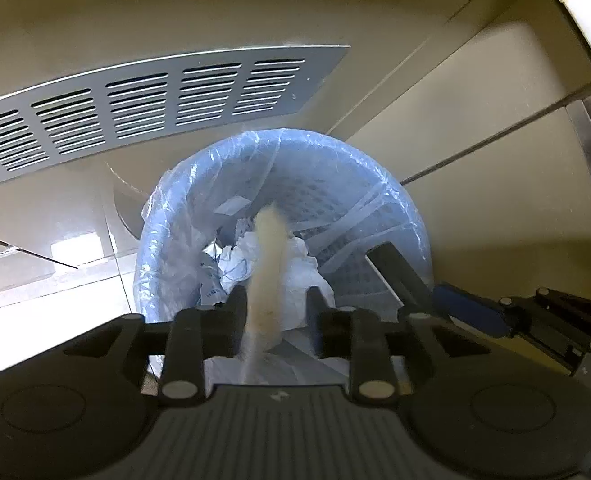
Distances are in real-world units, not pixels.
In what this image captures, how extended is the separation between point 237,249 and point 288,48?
0.23 meters

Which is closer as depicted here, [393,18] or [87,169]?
[393,18]

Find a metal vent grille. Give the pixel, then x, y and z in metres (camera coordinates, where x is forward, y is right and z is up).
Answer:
[143, 106], at (0.154, -0.080, 0.069)

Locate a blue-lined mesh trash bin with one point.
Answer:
(377, 178)

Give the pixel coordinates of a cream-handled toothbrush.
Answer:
[267,269]

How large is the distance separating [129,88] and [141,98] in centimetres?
1.2

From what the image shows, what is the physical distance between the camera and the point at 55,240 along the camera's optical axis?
32.7cm

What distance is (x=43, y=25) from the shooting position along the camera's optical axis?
0.235 feet

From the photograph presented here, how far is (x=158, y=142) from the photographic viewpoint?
20.2cm

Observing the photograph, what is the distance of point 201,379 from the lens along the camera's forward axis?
66 millimetres

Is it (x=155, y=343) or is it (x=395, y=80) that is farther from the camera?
(x=395, y=80)

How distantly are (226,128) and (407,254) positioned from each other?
0.643 ft

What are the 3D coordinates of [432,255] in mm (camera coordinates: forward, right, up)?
(298, 129, -16)

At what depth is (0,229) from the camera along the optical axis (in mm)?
218

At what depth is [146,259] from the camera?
0.20 m

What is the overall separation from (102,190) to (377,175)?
23.5 cm

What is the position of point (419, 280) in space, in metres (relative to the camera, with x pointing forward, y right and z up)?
(0.199, 0.077, -0.026)

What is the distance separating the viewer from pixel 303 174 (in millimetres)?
300

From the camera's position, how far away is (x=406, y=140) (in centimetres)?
28.2

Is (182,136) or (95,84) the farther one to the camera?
(182,136)
